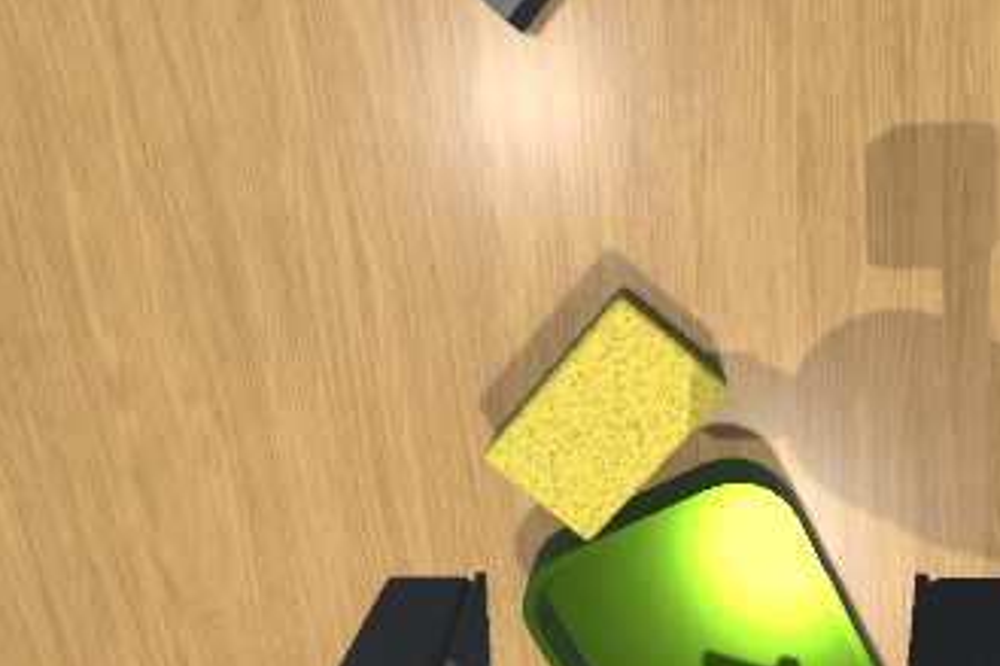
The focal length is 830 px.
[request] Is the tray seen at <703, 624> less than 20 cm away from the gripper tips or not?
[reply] No.
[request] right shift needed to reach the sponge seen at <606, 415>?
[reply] No.
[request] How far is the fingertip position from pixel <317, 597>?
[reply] Looks like 38.0 cm.
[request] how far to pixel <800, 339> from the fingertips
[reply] About 29.1 cm.
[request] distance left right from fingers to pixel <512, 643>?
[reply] Roughly 7.1 cm left.
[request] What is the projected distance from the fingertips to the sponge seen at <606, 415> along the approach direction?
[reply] I'd say 25.3 cm.
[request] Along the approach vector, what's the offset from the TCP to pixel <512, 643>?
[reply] 28.9 cm more.
